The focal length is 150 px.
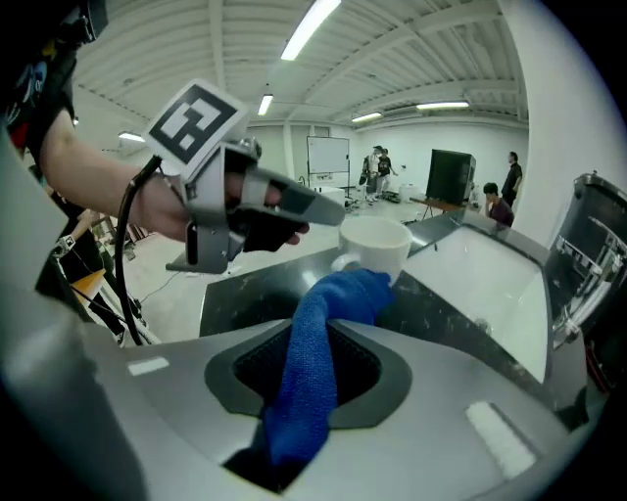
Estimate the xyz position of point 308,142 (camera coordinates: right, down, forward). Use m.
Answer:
(-0.112, -2.450, 3.006)

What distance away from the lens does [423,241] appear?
0.939 ft

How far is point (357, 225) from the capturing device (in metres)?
0.165

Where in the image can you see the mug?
(374, 245)

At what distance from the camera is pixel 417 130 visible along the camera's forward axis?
3032mm

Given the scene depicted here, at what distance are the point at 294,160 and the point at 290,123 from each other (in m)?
1.306

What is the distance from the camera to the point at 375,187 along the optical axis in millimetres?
3688

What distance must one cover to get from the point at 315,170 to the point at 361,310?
3.832 m

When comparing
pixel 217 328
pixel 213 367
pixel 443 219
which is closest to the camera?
pixel 213 367

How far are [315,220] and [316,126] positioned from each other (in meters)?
6.100

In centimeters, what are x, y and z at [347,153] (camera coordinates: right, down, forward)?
(89.2, -246.2, 340.8)

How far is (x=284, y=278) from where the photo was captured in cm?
21.2

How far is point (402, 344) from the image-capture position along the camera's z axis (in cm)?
6.1

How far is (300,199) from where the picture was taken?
119 millimetres

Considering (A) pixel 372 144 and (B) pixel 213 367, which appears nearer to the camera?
(B) pixel 213 367

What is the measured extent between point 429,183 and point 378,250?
1650 mm

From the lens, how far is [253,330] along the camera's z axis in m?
0.085

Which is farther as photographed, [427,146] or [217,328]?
[427,146]
